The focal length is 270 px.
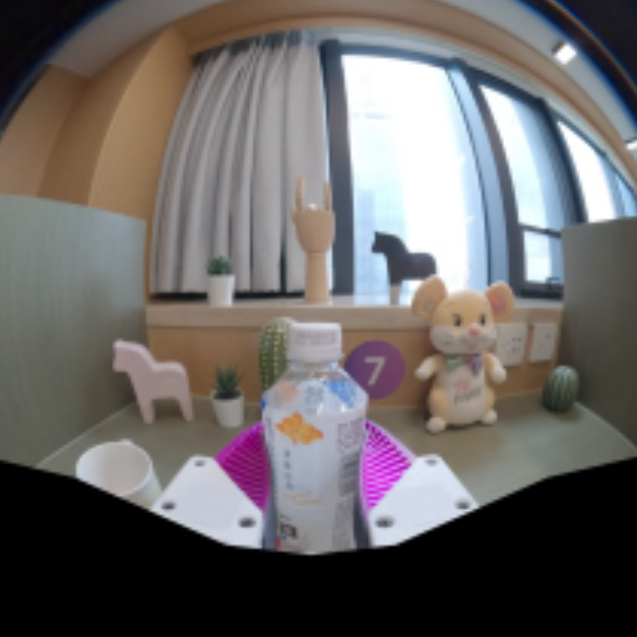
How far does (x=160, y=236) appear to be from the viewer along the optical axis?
830 millimetres

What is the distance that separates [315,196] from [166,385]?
2.272ft

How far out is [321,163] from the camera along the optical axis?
785 millimetres

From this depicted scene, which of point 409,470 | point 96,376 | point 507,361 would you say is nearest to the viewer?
point 409,470

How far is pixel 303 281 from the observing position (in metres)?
0.781

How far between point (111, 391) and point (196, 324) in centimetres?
23.9

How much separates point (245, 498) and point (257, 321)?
1.420 feet

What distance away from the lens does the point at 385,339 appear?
1.580 feet

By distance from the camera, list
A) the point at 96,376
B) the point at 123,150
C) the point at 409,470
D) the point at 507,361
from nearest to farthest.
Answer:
the point at 409,470 < the point at 96,376 < the point at 507,361 < the point at 123,150

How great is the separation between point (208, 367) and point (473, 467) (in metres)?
0.520

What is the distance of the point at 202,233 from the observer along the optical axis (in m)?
0.731

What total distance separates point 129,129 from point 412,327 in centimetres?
108.3

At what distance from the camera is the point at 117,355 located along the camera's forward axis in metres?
0.355

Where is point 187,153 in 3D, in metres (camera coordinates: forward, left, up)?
(0.715, 0.456, 0.575)

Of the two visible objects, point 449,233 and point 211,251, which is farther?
point 449,233

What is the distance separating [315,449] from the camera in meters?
0.101

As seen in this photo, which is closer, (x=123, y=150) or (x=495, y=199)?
(x=123, y=150)

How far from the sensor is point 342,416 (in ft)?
0.342

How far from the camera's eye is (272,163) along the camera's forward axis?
741mm

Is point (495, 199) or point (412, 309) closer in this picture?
point (412, 309)

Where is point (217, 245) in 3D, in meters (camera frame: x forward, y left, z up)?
(0.748, 0.304, 0.221)

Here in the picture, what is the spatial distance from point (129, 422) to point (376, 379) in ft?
1.595

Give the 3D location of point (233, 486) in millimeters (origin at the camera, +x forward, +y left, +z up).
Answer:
(82, 31, -63)
